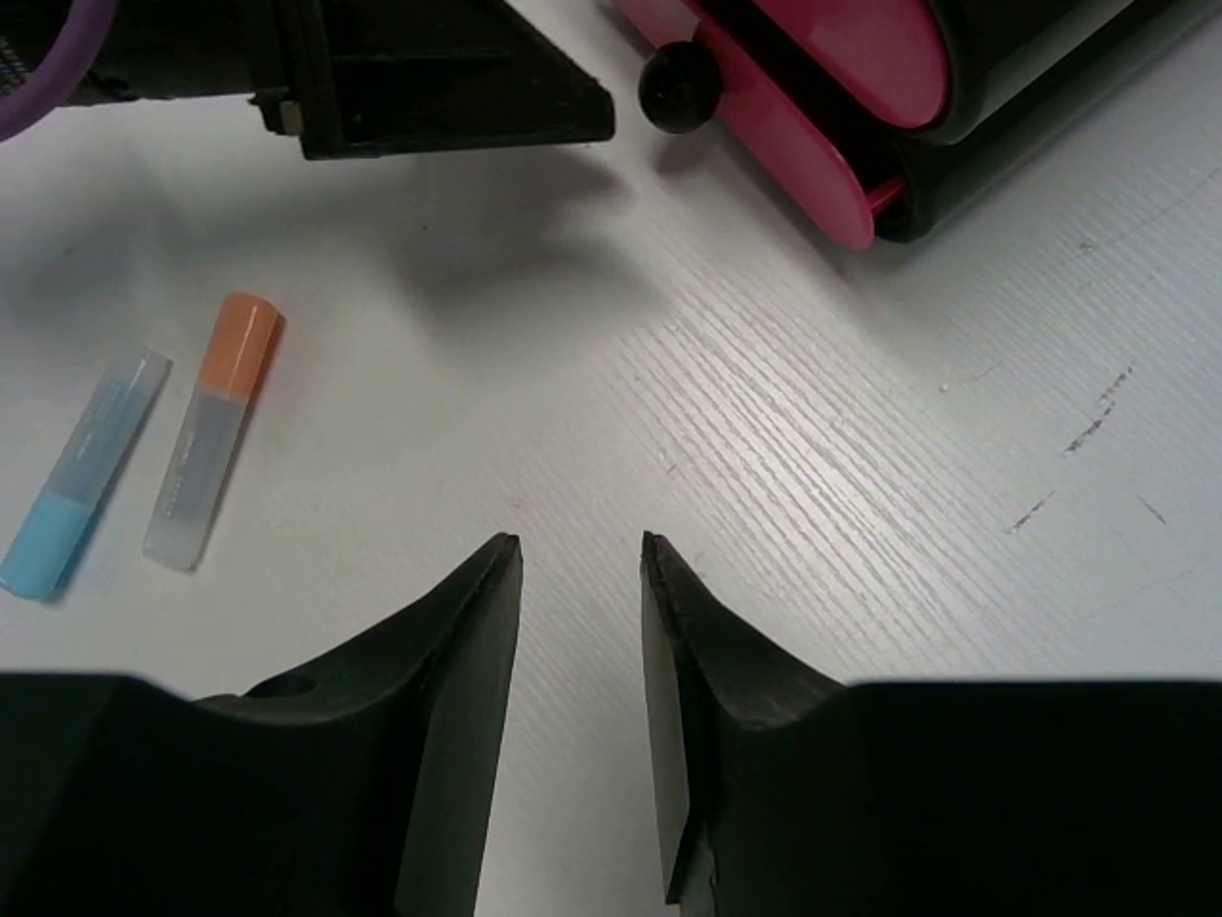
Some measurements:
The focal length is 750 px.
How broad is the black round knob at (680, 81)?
~3.0 centimetres.

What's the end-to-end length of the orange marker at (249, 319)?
~11.8 centimetres.

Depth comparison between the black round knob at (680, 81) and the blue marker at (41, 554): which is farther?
The blue marker.

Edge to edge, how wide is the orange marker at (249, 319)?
~2.3 centimetres.

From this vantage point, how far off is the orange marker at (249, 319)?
~31.4 centimetres.

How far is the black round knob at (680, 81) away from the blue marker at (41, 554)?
~32.3 centimetres.

